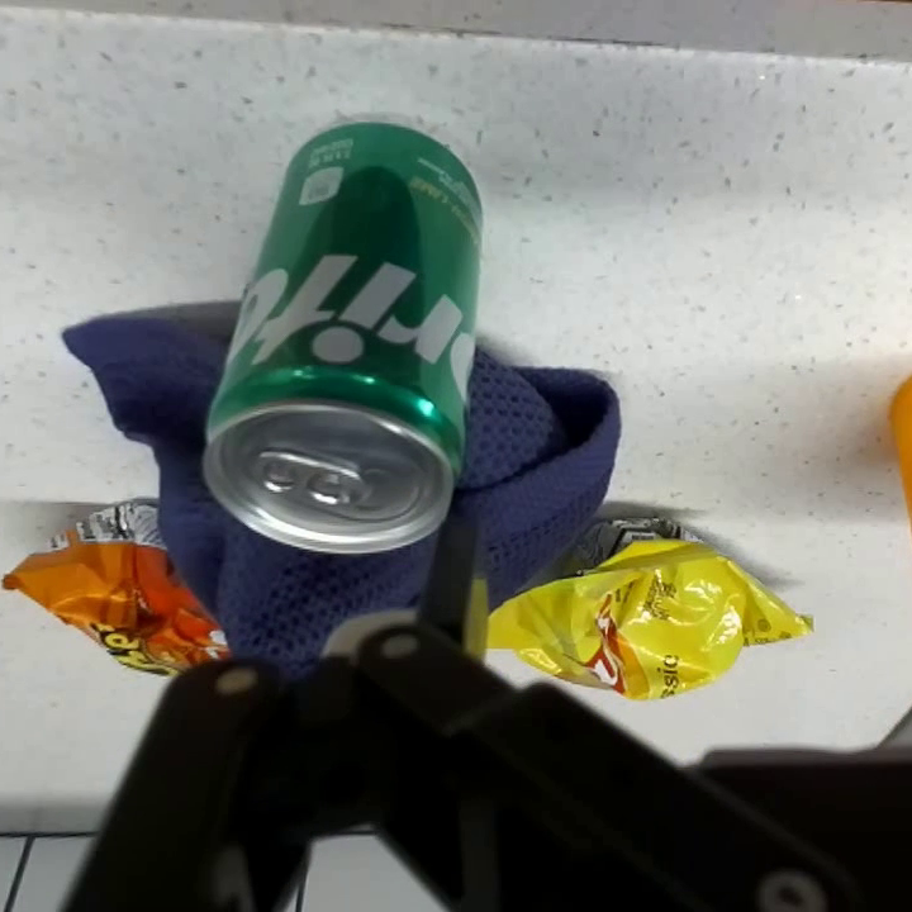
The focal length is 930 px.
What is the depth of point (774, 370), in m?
0.34
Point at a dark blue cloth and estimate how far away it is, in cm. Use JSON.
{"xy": [279, 590], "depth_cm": 29.6}
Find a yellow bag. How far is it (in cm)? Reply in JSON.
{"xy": [639, 628], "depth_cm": 41.3}
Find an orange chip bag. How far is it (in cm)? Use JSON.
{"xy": [99, 578], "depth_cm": 36.0}
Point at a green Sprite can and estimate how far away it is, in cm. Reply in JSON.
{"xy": [341, 400], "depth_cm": 18.9}
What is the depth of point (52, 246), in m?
0.28
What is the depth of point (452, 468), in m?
0.20
